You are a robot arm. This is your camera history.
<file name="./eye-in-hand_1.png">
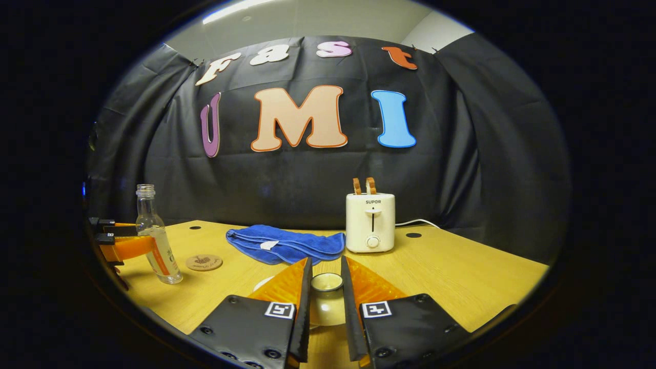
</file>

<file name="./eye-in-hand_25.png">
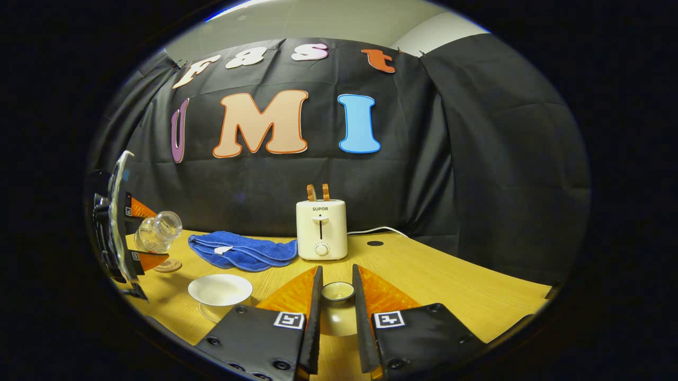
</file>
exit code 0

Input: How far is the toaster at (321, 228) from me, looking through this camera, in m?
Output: 0.412
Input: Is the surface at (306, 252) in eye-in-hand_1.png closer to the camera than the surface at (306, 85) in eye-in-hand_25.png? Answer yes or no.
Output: Yes.
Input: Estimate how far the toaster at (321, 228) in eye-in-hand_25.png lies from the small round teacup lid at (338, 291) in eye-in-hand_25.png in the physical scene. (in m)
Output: 0.315
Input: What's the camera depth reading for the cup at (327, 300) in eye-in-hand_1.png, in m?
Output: 0.088
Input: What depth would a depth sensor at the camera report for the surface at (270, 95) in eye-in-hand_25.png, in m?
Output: 0.556
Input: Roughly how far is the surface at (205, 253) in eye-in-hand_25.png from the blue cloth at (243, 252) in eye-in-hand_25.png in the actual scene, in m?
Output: 0.124
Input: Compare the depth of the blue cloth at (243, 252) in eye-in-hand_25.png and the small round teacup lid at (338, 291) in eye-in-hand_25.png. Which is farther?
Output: blue cloth
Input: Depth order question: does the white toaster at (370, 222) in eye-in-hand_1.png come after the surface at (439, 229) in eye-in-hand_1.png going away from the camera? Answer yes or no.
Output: No.
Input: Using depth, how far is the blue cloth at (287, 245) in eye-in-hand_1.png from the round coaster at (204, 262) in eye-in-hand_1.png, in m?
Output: 0.219
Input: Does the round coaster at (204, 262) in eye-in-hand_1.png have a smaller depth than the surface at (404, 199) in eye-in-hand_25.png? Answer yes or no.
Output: Yes.
